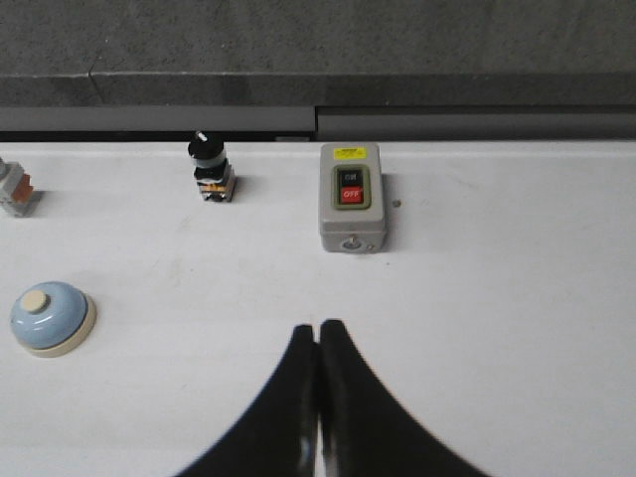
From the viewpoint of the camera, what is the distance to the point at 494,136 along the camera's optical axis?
1.682 feet

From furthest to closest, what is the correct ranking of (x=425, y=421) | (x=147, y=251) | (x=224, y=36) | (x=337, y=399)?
(x=224, y=36), (x=147, y=251), (x=425, y=421), (x=337, y=399)

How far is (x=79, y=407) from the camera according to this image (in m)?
0.37

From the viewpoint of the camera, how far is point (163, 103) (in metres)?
0.48

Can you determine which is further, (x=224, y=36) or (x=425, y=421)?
(x=224, y=36)

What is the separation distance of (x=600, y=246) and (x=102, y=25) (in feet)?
1.74

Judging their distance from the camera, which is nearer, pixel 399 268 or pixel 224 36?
pixel 399 268

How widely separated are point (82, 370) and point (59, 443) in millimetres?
55

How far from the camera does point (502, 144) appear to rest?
505 mm

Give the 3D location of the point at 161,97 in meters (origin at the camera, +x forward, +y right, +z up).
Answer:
(0.478, -0.157, 0.127)

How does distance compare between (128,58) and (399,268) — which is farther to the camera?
(128,58)

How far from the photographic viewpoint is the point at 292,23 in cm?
49.7

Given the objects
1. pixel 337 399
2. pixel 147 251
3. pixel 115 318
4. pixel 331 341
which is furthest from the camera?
pixel 147 251

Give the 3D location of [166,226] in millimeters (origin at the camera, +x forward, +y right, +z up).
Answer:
(471, -150, 2)

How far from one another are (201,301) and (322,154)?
0.17 m

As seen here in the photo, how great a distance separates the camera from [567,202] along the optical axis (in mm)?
457

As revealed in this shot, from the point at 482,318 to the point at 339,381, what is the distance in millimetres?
334

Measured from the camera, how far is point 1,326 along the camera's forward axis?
0.42m

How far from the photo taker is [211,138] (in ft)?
1.46

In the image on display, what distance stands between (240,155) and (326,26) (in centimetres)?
15.8

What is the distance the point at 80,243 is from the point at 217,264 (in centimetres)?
13.8

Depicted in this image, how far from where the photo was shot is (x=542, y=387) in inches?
14.03

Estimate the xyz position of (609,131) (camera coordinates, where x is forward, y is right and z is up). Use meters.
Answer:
(0.498, 0.292, 0.098)
